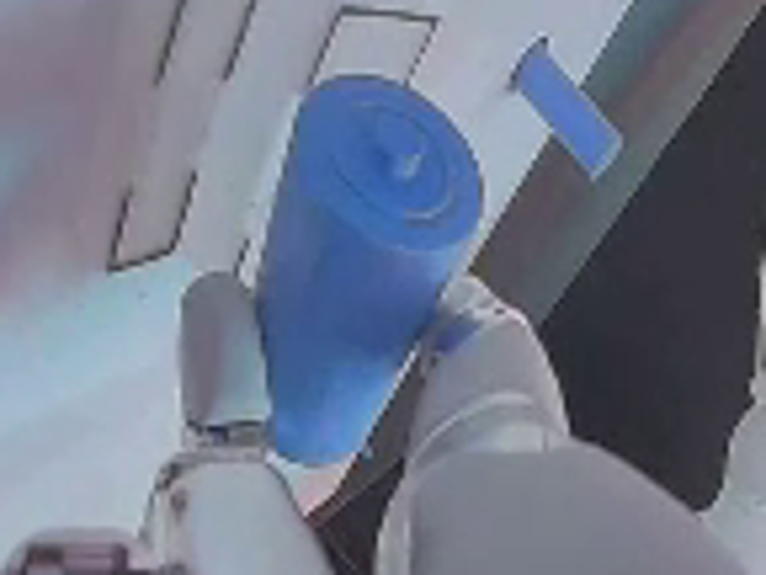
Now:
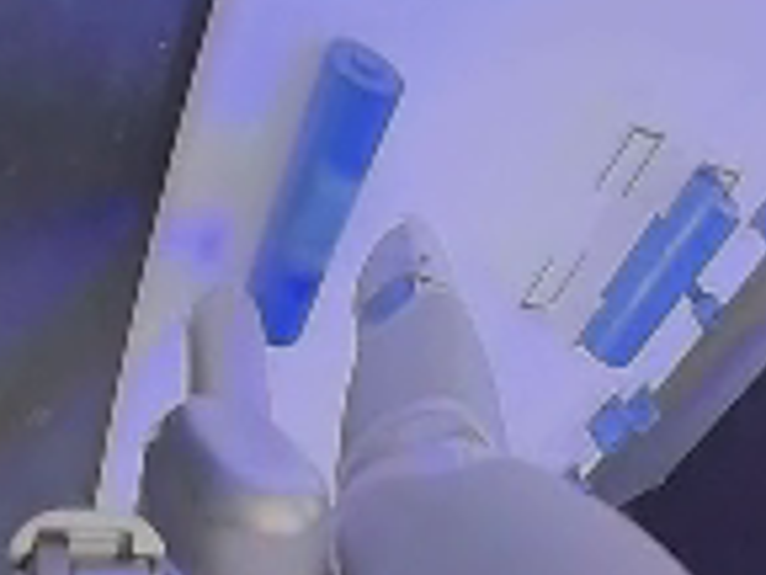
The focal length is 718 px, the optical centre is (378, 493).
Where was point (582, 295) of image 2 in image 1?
[228, 224]
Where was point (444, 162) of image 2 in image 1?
out of view
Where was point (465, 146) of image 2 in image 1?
out of view
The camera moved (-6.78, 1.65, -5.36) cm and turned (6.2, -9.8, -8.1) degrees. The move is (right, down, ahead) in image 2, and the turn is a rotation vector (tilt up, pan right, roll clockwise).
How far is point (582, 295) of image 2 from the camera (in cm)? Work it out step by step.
In image 1: (228, 224)
Lens distortion: too large to triangulate
Depth ≈ 22.8 cm
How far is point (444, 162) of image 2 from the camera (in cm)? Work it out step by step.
In image 1: out of view, so can't triangulate
Depth ≈ 15.6 cm
